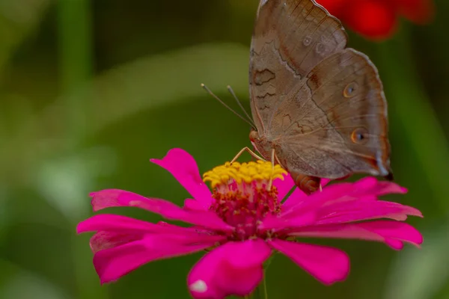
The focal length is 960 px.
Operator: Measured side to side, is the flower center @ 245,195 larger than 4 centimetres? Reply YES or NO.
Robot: NO
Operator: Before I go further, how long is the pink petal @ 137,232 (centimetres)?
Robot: About 2.7 centimetres
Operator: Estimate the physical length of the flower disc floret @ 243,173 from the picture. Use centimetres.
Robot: About 1.7 centimetres
